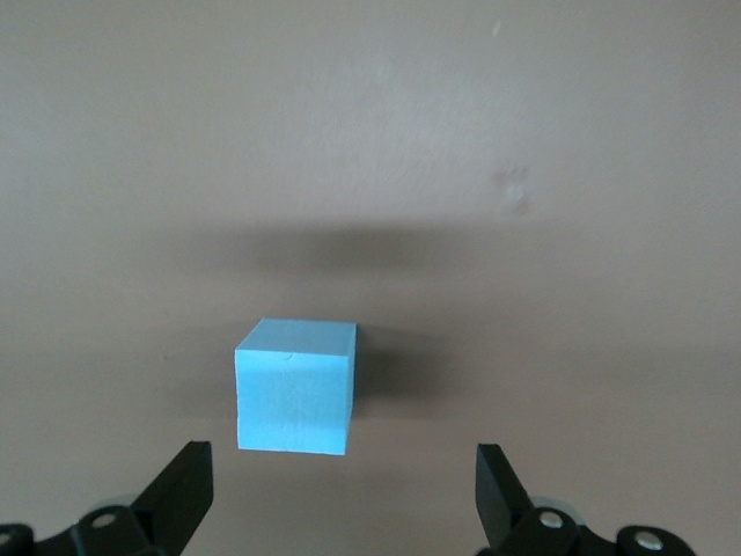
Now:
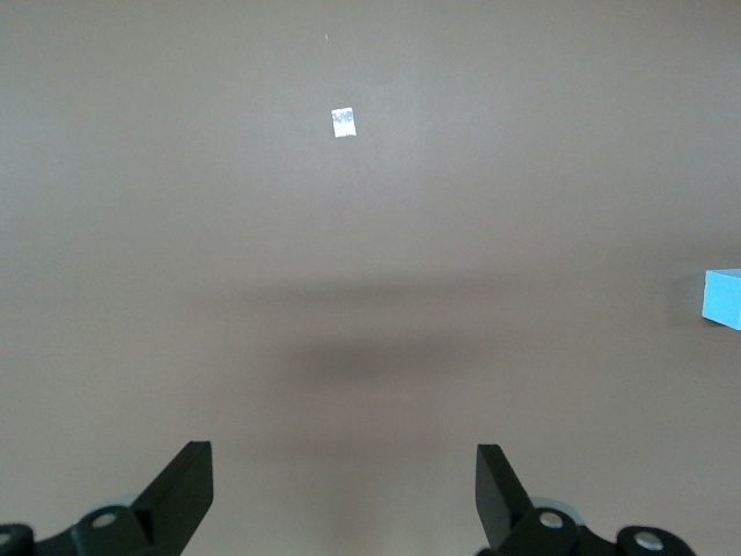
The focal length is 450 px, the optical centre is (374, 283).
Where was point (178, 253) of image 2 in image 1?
[194, 407]
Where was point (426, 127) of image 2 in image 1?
[659, 222]
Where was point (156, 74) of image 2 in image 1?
[167, 102]
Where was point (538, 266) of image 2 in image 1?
out of view
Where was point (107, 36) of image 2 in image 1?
[76, 26]
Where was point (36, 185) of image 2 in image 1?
out of view
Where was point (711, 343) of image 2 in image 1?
out of view
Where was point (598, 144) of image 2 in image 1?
out of view
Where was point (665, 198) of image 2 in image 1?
out of view
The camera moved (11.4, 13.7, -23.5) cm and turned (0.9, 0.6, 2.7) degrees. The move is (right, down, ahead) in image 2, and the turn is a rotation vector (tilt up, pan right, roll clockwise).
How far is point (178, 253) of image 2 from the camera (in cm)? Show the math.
Same point in image 1: (194, 407)
Lens distortion: small
Without the rotation = (194, 407) rotated by (-0.9, -0.6, -2.7) degrees = (194, 424)
Disparity in y = 424 - 253 = 171 px
Pixels from centre = 424 - 283 = 141 px
Depth = (focal length * move down - pixels from centre * move ahead) / disparity = (450 * 13.7 - 141 * (-23.5)) / 171 = (6165 - (-3313.5)) / 171 = 9478.5 / 171 = 55.4 cm
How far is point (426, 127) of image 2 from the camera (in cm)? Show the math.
Same point in image 1: (659, 222)
Lens distortion: small
Without the rotation = (659, 222) rotated by (-0.9, -0.6, -2.7) degrees = (649, 216)
Disparity in x = 649 - 426 = 223 px
Pixels from centre = 649 - 374 = 275 px
Depth = (focal length * move right - pixels from centre * move ahead) / disparity = (450 * 11.4 - 275 * (-23.5)) / 223 = (5130 - (-6462.5)) / 223 = 11592.5 / 223 = 52.0 cm
